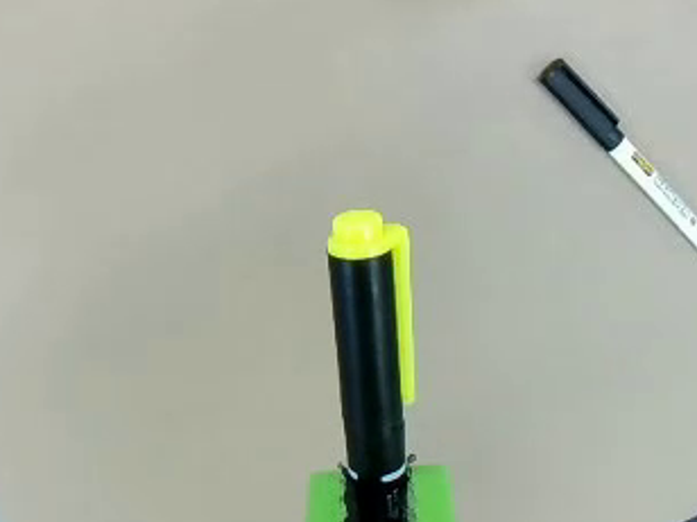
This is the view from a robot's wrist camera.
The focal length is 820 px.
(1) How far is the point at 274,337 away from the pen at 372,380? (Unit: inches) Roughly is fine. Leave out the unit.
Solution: 11
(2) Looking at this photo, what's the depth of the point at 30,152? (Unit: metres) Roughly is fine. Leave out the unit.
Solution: 0.39
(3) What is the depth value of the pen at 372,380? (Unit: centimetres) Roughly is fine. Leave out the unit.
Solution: 13
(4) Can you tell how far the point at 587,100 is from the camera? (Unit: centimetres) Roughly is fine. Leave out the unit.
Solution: 38
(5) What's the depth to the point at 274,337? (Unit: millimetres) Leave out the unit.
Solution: 418
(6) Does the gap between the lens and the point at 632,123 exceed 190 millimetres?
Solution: Yep.
